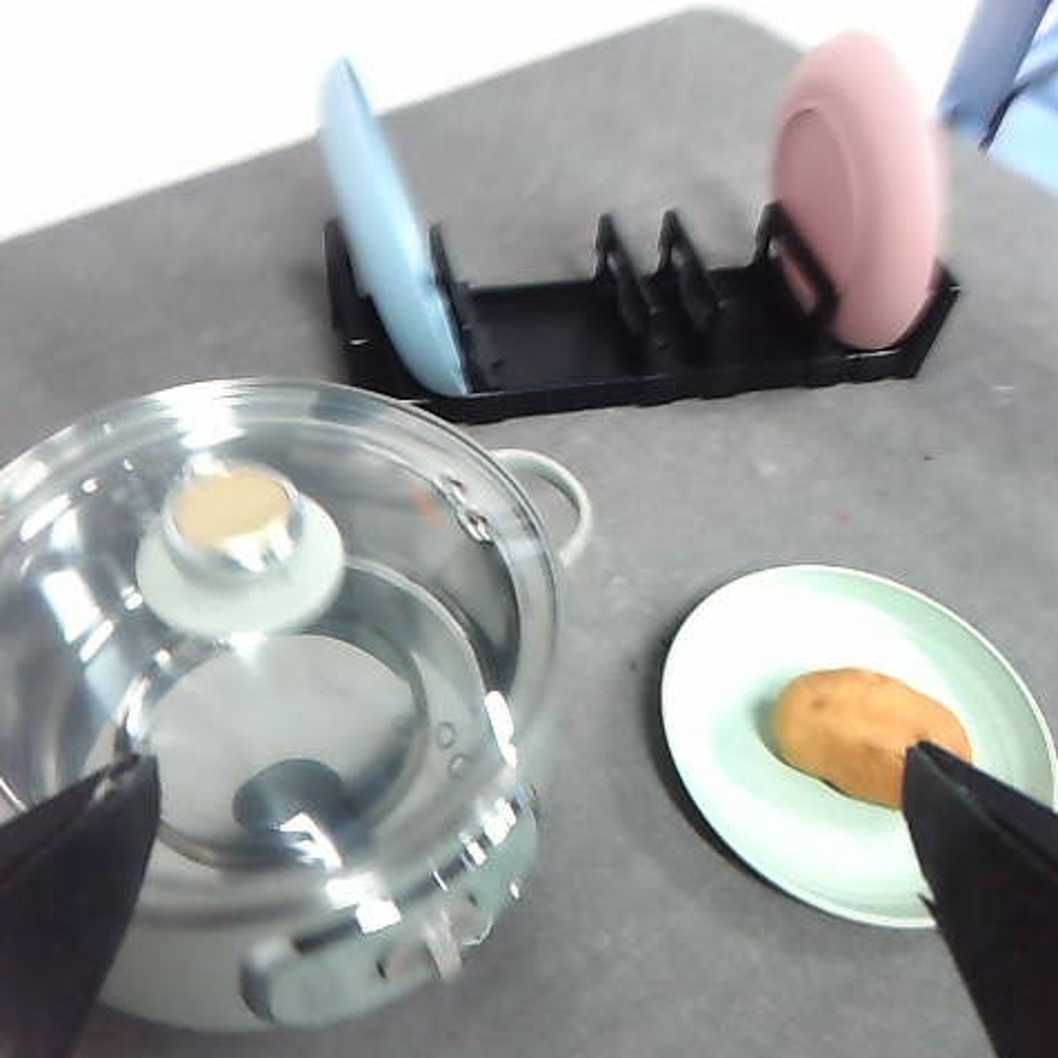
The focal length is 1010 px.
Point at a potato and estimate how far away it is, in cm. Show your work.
Pixel: (850, 723)
Edges: (844, 790), (898, 680)
Span in pixels = √((898 - 844)² + (790 - 680)²) = 123 px
True span ≈ 6.0 cm
Distance = focal length × true span / span in pixels = 1010 × 6.0 / 123 = 49.3 cm
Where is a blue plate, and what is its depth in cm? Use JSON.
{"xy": [385, 232], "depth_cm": 50.9}
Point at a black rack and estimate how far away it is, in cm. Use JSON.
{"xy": [612, 338], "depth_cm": 72.0}
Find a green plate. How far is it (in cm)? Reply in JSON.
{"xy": [834, 850], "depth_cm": 49.5}
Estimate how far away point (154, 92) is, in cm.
74.1
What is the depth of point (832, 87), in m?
0.613
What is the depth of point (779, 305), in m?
0.747
